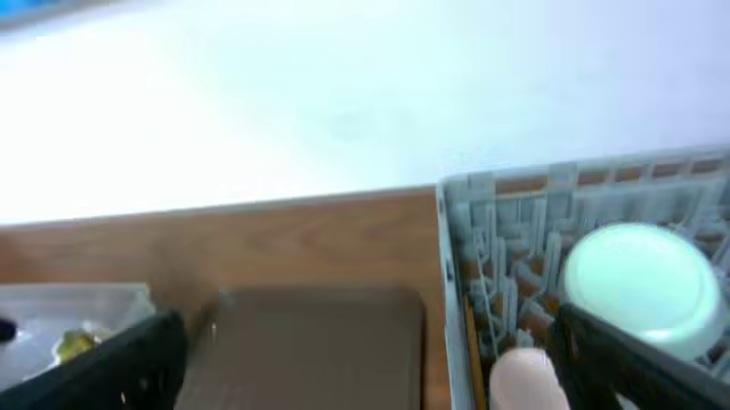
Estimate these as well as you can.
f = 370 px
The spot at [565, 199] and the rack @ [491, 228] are 9.3 cm apart.
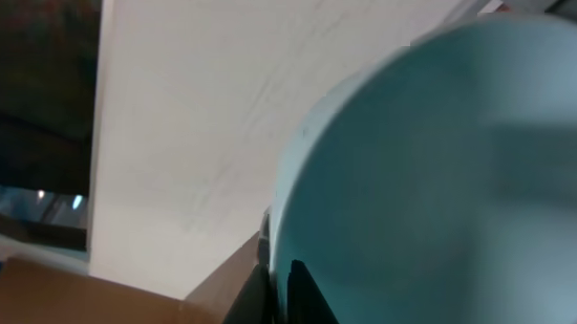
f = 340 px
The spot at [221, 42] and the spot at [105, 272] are 106.4 cm apart.
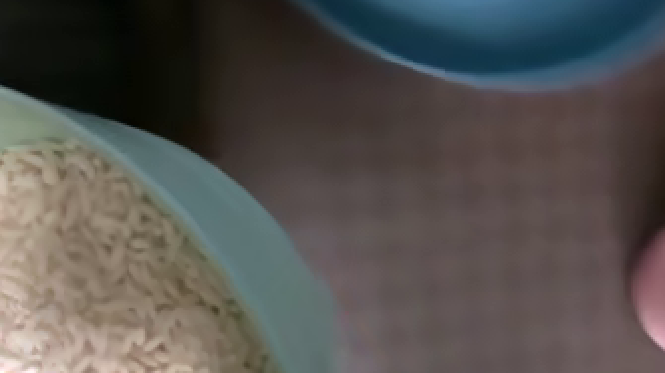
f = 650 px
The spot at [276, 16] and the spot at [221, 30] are 2.2 cm apart.
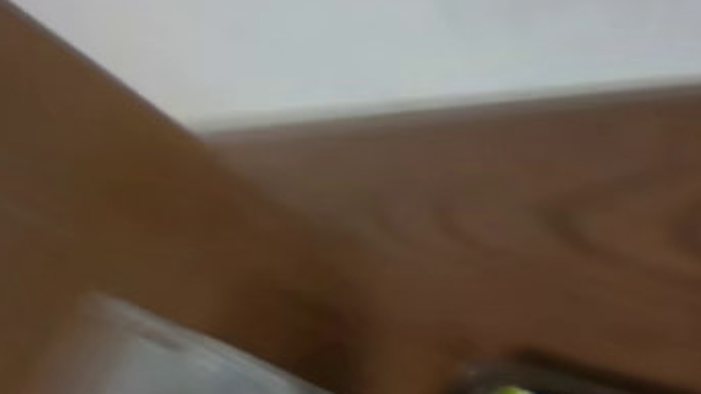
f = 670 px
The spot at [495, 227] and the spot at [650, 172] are 11.6 cm apart.
